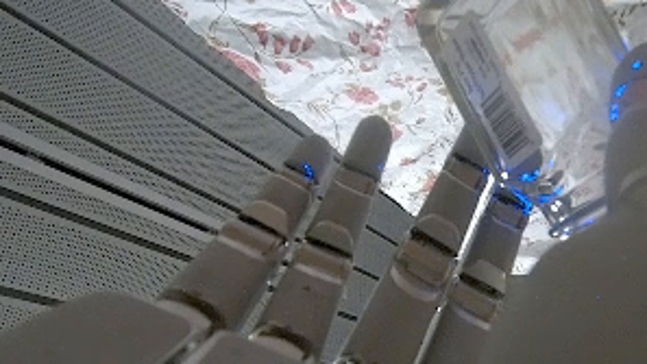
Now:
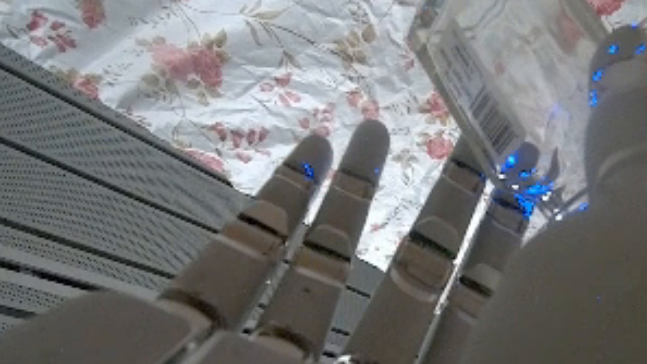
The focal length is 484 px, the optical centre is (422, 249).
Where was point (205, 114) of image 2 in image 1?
[248, 12]
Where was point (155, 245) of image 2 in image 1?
[167, 148]
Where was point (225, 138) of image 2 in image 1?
[266, 42]
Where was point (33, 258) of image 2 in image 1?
[41, 144]
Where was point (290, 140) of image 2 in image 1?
[336, 58]
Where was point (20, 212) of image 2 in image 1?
[29, 93]
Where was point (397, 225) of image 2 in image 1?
[428, 164]
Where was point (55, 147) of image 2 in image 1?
[68, 27]
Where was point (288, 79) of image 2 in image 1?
out of view
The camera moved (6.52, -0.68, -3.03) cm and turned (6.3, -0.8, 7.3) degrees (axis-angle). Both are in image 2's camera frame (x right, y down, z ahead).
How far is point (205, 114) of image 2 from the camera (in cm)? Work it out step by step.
Match in image 1: (248, 12)
Lens distortion: small, but non-square pixels can throw off triangulation
Estimated depth ≈ 73.9 cm
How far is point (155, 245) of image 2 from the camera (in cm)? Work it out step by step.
Match in image 1: (167, 148)
Lens distortion: small, but non-square pixels can throw off triangulation
Estimated depth ≈ 146.4 cm
